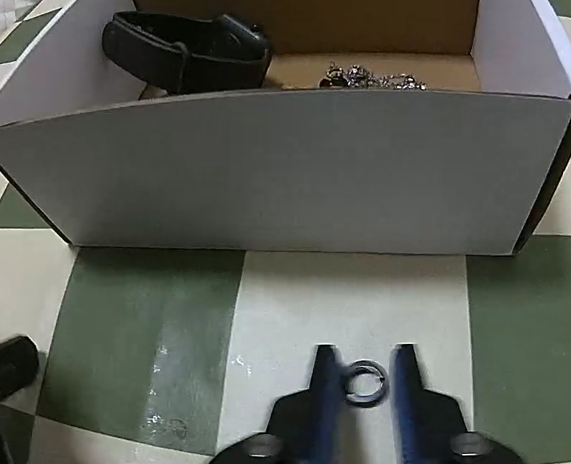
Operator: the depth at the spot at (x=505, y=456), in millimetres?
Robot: Roughly 68 millimetres.
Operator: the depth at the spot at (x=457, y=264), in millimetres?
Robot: Roughly 141 millimetres.
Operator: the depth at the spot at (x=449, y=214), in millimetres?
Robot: Roughly 124 millimetres.
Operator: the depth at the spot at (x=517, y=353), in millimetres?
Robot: Roughly 120 millimetres.
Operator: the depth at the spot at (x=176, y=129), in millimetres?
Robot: Roughly 110 millimetres.
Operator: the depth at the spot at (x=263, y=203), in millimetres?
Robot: Roughly 132 millimetres.
